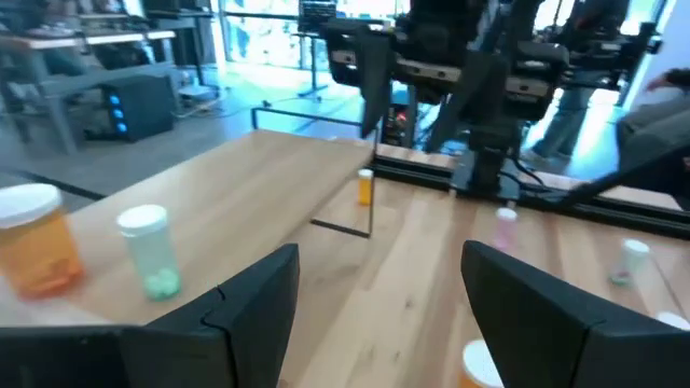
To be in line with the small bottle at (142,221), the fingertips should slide 14 cm to the left.
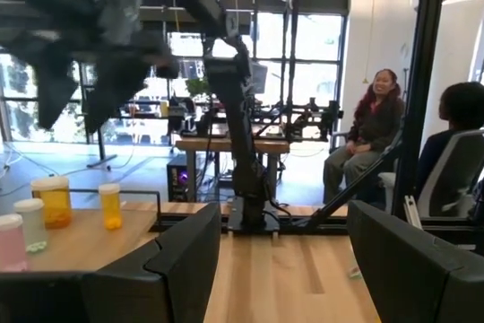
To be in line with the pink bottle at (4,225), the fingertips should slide 27 cm to the left.
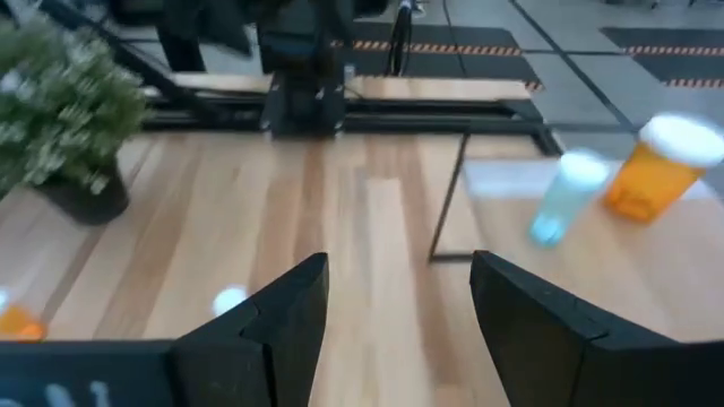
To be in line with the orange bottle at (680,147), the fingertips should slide 18 cm to the right.
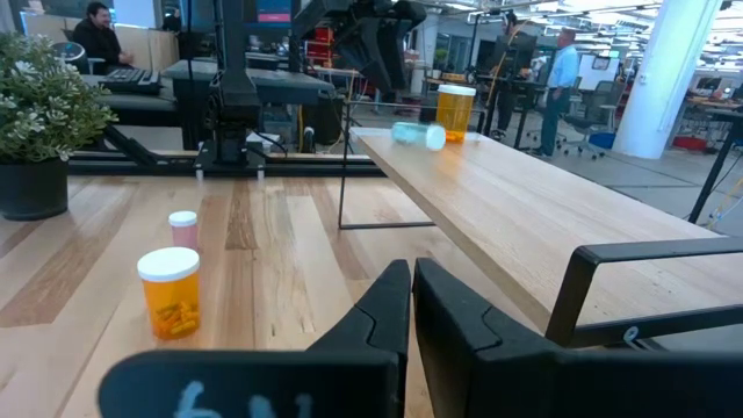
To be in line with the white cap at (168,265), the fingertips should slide 18 cm to the left.
